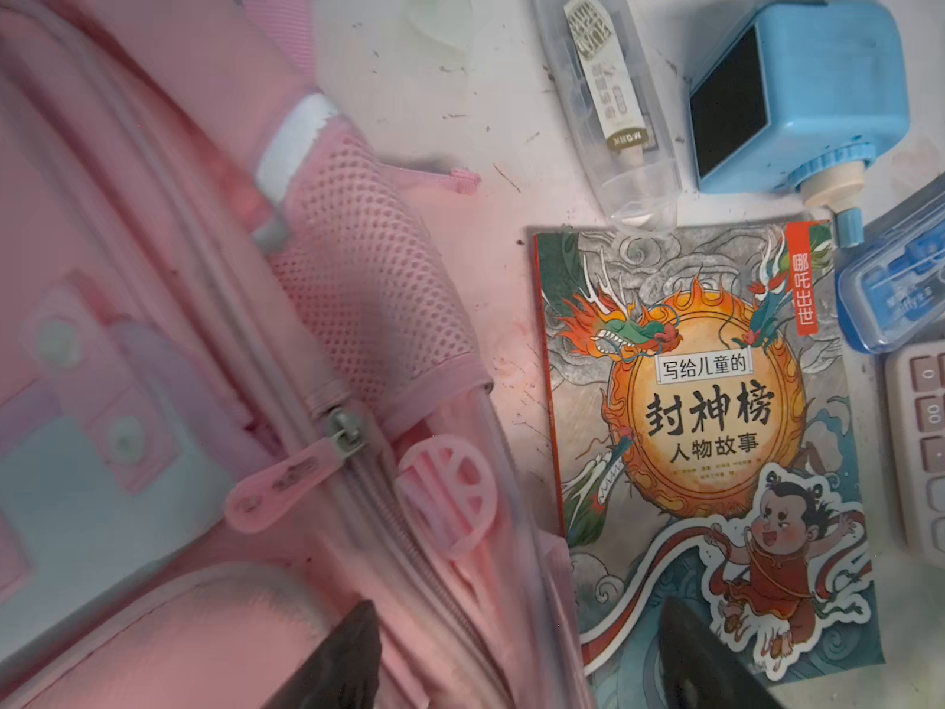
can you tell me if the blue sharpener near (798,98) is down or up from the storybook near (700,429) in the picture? Up
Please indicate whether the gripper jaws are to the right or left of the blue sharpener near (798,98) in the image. Left
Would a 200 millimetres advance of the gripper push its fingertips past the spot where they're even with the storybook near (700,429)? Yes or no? Yes
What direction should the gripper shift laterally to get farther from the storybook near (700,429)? Left
